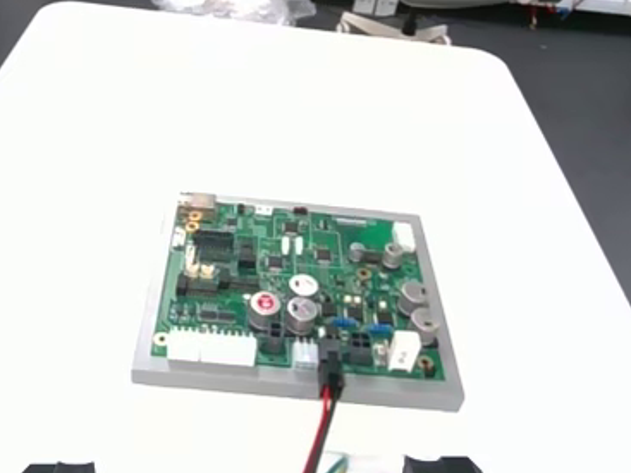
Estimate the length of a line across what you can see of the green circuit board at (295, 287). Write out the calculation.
True size ≈ 17.2 cm
Edge pixels: (163, 274), (428, 300)
Apparent size = √((428 - 163)² + (300 - 274)²) = 266 px
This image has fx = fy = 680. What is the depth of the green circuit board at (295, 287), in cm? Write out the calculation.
Depth = focal length × true size / apparent size = 680 × 17.2 / 266 = 44.0 cm
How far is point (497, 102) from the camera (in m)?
0.98
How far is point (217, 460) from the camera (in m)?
0.47
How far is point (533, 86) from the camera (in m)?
2.50
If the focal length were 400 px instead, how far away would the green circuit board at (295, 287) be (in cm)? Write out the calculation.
Depth = focal length × true size / apparent size = 400 × 17.2 / 266 = 25.9 cm
